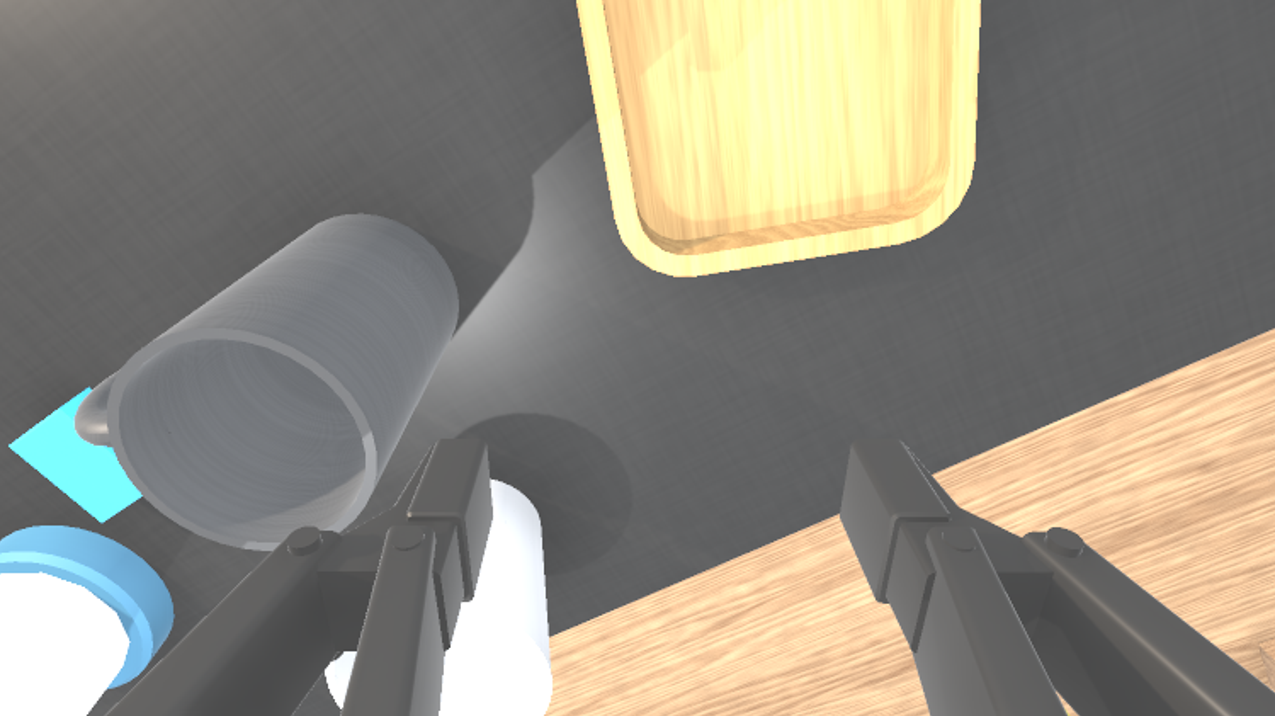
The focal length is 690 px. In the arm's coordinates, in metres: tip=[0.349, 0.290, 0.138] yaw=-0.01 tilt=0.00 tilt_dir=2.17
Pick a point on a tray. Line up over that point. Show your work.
Tray: pixel (779, 72)
Where the gripper would land: (643, 257)
Offset right in the image ≈ 0.046 m
Offset up in the image ≈ 0.060 m
Image right, in the arm's axes = (cos(yaw), sin(yaw)) = (cos(-0.01), sin(-0.01)) = (1.000, -0.010)
Image up, in the arm's axes = (-sin(yaw), cos(yaw)) = (0.010, 1.000)
Move = offset right × image right + offset up × image up = 0.046 × (1.000, -0.010) + 0.060 × (0.010, 1.000) = (0.047, 0.060) m
New position = tip + move = (0.349, 0.290) + (0.047, 0.060) = (0.396, 0.350) m
Length of the move = √(0.047² + 0.060²) = 0.076 m
Lined up before moving (within 0.02 m)? 0.076 ≥ 0.02, so no
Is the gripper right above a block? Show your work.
Block: pixel (77, 463)
Where the gripper would land: (643, 257)
Offset right in the image ≈ -0.233 m
Offset up in the image ≈ -0.092 m
Image right, in the arm's axes = (cos(yaw), sin(yaw)) = (cos(-0.01), sin(-0.01)) = (1.000, -0.010)
Image up, in the arm's axes = (-sin(yaw), cos(yaw)) = (0.010, 1.000)
Move = offset right × image right + offset up × image up = -0.233 × (1.000, -0.010) + (-0.092) × (0.010, 1.000) = (-0.234, -0.090) m
New position = tip + move = (0.349, 0.290) + (-0.234, -0.090) = (0.115, 0.200) m
Length of the move = √((-0.234)² + (-0.090)²) = 0.251 m
Lined up (within 0.02 m)? 0.251 ≥ 0.02, so no
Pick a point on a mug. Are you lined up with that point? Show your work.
Mug: pixel (262, 412)
Where the gripper would land: (643, 257)
Offset right in the image ≈ -0.132 m
Offset up in the image ≈ -0.046 m
Image right, in the arm's axes = (cos(yaw), sin(yaw)) = (cos(-0.01), sin(-0.01)) = (1.000, -0.010)
Image up, in the arm's axes = (-sin(yaw), cos(yaw)) = (0.010, 1.000)
Move = offset right × image right + offset up × image up = -0.132 × (1.000, -0.010) + (-0.046) × (0.010, 1.000) = (-0.132, -0.045) m
New position = tip + move = (0.349, 0.290) + (-0.132, -0.045) = (0.217, 0.245) m
Length of the move = √((-0.132)² + (-0.045)²) = 0.139 m
Lined up (within 0.02 m)? 0.139 ≥ 0.02, so no
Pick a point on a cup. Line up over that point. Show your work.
Cup: pixel (483, 645)
Where the gripper would land: (643, 257)
Offset right in the image ≈ -0.066 m
Offset up in the image ≈ -0.171 m
Image right, in the arm's axes = (cos(yaw), sin(yaw)) = (cos(-0.01), sin(-0.01)) = (1.000, -0.010)
Image up, in the arm's axes = (-sin(yaw), cos(yaw)) = (0.010, 1.000)
Move = offset right × image right + offset up × image up = -0.066 × (1.000, -0.010) + (-0.171) × (0.010, 1.000) = (-0.068, -0.170) m
New position = tip + move = (0.349, 0.290) + (-0.068, -0.170) = (0.281, 0.120) m
Length of the move = √((-0.068)² + (-0.170)²) = 0.183 m
Lined up before moving (within 0.02 m)? 0.183 ≥ 0.02, so no
